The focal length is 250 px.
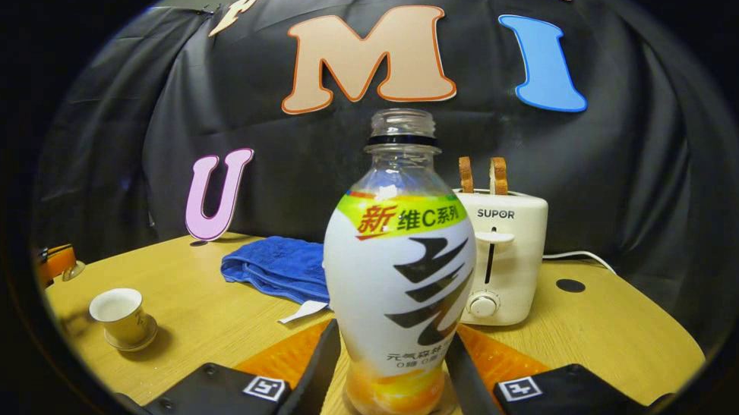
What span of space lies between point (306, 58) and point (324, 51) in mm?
49

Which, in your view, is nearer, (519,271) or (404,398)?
(404,398)

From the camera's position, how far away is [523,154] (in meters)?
0.43

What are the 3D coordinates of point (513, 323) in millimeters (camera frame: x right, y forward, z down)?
(166, 219, 154)

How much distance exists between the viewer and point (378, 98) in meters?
0.48

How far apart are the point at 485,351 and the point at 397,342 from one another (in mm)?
50

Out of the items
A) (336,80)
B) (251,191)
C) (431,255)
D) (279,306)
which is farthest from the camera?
(251,191)

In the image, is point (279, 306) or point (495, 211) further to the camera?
point (279, 306)

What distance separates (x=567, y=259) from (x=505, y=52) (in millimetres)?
553

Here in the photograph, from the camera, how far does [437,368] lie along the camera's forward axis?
0.10m

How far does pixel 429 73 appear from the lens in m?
0.44

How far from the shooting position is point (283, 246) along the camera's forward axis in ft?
1.66

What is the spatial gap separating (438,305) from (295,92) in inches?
23.57

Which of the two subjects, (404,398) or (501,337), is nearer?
(404,398)

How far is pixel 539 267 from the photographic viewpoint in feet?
0.69

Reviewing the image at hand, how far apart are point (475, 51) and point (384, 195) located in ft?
1.77

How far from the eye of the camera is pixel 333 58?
0.47m

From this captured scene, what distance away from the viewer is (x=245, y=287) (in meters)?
0.38

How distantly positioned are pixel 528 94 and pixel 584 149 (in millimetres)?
181

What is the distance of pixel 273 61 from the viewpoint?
0.54 metres

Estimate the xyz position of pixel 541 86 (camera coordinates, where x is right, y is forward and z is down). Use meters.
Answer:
(0.352, 0.360, -0.306)

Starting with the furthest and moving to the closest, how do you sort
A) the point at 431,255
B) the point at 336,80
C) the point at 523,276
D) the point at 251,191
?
the point at 251,191 > the point at 336,80 > the point at 523,276 > the point at 431,255

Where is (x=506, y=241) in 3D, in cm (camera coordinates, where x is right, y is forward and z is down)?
(13.1, 20.6, 3.6)
